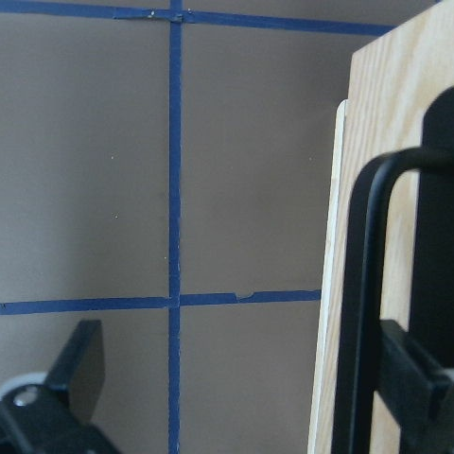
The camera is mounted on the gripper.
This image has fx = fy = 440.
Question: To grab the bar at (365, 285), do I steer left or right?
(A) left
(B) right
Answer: B

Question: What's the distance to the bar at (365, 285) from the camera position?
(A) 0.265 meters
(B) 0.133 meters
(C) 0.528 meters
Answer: B

